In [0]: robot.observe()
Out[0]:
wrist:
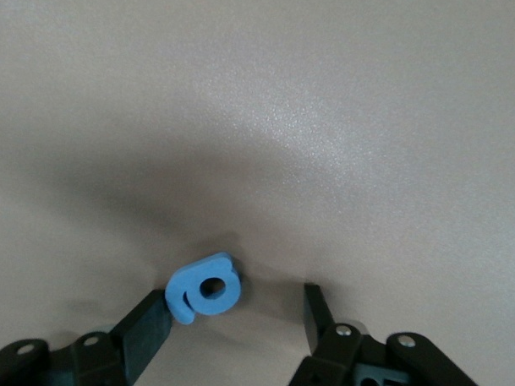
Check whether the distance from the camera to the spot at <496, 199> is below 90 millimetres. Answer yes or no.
no

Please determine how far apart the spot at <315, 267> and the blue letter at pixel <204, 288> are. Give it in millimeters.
50

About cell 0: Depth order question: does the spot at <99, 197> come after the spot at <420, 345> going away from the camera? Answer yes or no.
yes

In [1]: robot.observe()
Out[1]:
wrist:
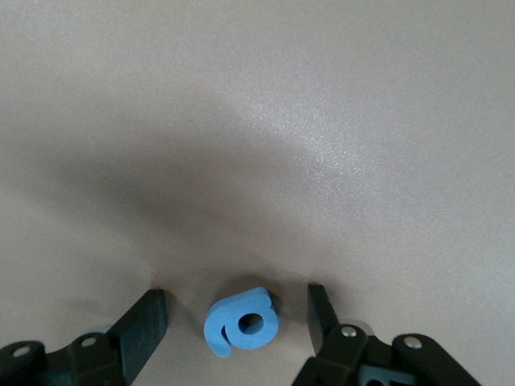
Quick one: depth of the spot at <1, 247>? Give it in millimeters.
140

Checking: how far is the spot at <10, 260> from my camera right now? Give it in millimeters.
141

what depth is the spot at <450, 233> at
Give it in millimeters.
149

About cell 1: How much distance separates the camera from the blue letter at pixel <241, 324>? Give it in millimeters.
144

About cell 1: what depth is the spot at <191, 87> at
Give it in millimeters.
138

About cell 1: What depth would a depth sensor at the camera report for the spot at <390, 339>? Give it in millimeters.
152

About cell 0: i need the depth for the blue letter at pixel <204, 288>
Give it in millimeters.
143

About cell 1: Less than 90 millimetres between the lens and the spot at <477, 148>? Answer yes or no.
no

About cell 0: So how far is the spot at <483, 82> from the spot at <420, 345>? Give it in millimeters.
116

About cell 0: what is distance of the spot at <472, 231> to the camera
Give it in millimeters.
151

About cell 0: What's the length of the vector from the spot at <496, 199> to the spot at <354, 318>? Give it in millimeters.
86

